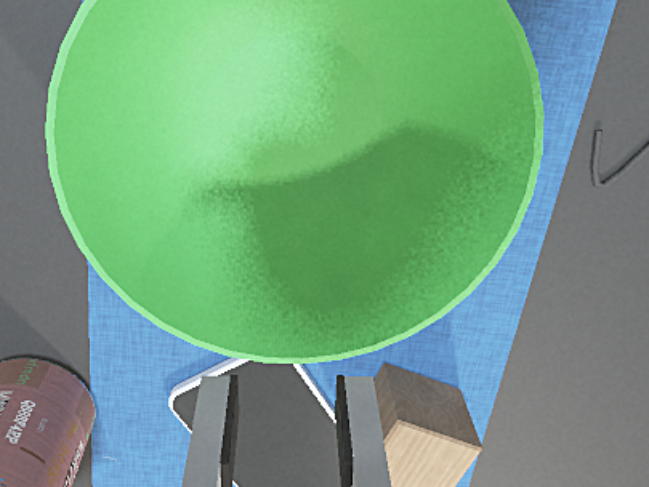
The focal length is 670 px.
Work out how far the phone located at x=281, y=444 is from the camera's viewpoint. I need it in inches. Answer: It's about 15 in away.
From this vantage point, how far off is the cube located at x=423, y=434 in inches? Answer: Around 13 in.
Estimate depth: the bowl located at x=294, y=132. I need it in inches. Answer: 12 in.
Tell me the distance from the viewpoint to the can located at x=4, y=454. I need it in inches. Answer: That's 11 in.
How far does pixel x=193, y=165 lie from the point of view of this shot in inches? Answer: Depth: 12 in.
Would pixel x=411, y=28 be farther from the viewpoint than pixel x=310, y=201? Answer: no
